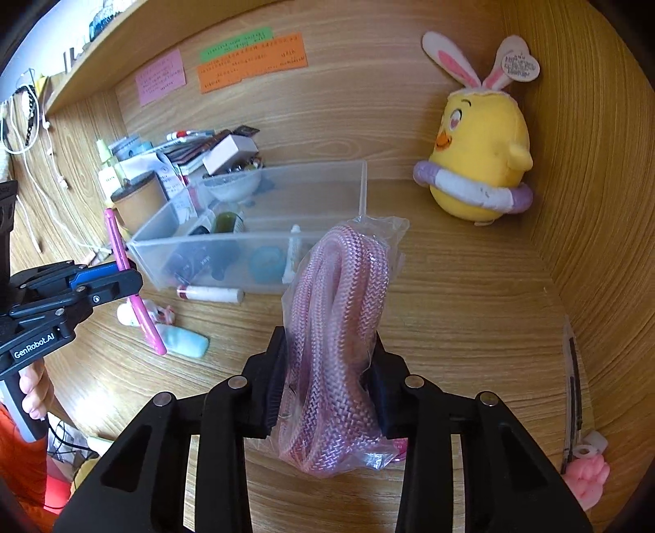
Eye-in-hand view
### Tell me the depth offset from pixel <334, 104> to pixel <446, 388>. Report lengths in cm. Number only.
-18.2

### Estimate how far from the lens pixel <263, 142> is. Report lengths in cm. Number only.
39.8

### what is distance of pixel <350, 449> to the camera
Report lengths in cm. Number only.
7.8

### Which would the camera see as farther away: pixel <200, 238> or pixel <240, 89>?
pixel <240, 89>

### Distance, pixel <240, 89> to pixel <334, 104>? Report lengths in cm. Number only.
16.6

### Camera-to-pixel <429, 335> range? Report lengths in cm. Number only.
18.6

